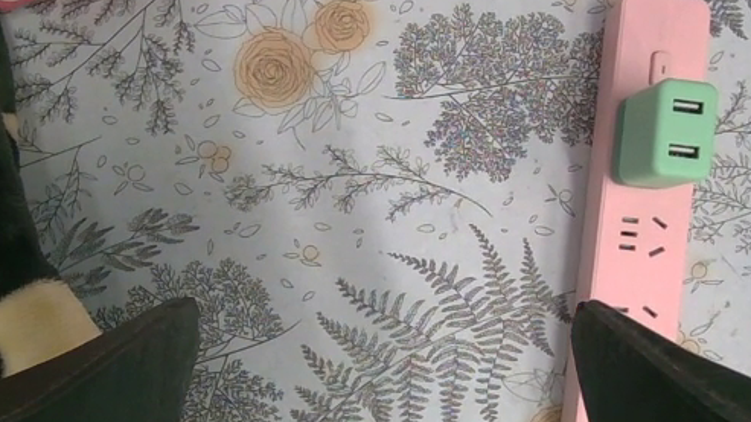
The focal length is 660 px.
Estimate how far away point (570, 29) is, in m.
0.333
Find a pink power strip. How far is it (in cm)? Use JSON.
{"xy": [660, 22], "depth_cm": 30.7}
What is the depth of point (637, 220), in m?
0.306
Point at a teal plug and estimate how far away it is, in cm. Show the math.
Position in the image: (669, 113)
Edge pixels: (662, 188), (669, 79)
Apparent size = √((669 − 662)² + (188 − 79)²) = 109 px
Actual size ≈ 4.4 cm
Distance = focal length × actual size ÷ apparent size = 660 × 4.4 ÷ 109 = 26.6 cm
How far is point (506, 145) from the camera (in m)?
0.331
